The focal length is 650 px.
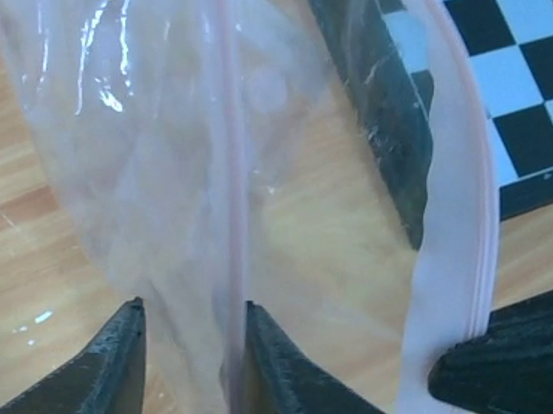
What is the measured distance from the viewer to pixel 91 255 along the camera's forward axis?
12.30 inches

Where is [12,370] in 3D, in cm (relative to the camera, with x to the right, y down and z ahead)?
(-12.4, 7.7, 28.7)

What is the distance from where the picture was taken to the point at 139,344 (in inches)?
4.71

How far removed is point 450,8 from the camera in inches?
14.58

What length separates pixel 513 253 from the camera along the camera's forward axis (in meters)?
0.382

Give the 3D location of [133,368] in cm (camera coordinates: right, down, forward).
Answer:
(-2.5, 2.8, 10.9)

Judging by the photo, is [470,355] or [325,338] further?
[325,338]

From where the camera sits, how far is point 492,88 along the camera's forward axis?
1.191ft

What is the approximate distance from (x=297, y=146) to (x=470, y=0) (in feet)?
0.411

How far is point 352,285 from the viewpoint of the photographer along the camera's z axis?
34.9cm

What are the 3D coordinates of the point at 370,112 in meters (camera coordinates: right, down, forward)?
(0.052, -0.053, 0.378)

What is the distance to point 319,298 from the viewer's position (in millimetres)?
341

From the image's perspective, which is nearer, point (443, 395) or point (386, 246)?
point (443, 395)

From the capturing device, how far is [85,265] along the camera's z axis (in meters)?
0.310

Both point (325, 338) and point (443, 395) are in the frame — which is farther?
point (325, 338)

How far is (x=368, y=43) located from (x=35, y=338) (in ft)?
0.792

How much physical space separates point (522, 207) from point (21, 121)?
0.263m

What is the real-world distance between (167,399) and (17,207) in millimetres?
121

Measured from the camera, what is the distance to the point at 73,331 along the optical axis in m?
0.300

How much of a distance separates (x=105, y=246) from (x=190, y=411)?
0.300ft
